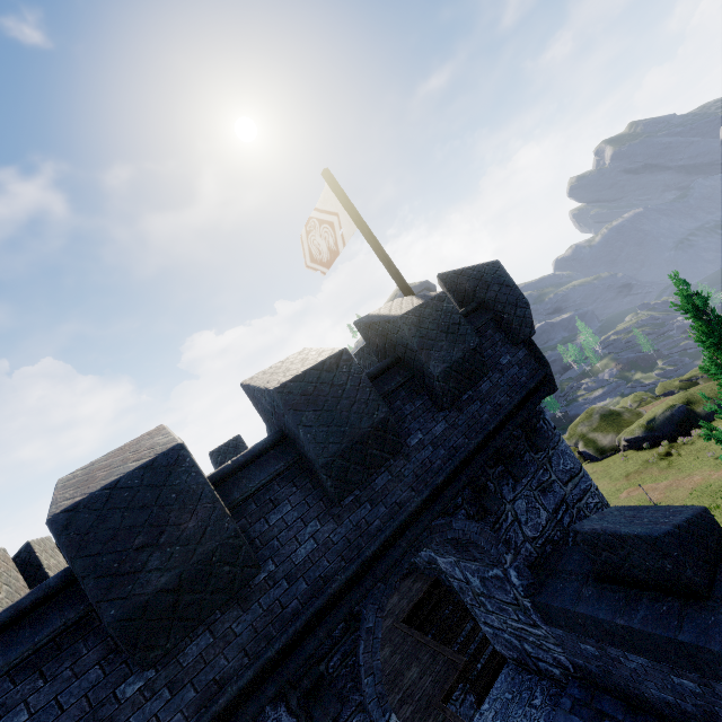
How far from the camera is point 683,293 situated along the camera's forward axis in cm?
894

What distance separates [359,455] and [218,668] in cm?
283

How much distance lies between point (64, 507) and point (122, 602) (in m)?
1.10

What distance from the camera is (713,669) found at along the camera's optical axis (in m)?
4.25

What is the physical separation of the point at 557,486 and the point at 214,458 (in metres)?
11.7

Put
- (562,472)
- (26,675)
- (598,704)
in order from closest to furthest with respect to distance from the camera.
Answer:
1. (26,675)
2. (598,704)
3. (562,472)

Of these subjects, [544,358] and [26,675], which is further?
[544,358]

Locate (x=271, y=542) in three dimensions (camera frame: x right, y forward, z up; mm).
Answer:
(-1159, 4664, -2339)

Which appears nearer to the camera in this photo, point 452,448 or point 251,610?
point 251,610

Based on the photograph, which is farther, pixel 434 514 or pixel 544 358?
pixel 544 358

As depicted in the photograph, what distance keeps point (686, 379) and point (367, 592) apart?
71.4 metres

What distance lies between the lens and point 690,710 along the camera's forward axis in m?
4.79

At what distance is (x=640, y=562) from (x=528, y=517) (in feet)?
7.08

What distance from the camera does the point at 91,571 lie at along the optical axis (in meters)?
3.48

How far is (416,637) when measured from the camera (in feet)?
33.6

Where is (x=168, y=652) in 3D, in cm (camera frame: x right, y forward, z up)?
(-199, 373, -301)

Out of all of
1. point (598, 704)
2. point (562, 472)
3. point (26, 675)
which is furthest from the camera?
point (562, 472)

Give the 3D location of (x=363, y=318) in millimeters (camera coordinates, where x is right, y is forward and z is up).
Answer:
(55, 7082, 830)

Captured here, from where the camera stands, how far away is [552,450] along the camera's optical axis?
800 centimetres

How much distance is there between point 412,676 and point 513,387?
7916 mm

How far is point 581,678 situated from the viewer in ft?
20.6

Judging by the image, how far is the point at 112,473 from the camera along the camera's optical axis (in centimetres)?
401

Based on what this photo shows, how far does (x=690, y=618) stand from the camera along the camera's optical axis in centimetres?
453
